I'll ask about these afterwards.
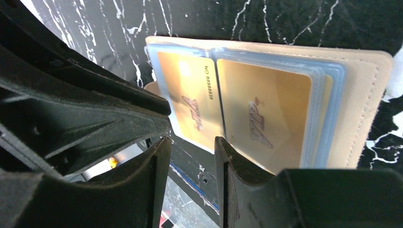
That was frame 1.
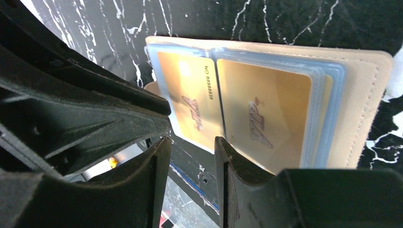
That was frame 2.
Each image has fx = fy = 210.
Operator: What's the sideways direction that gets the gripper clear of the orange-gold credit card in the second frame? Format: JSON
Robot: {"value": "left"}
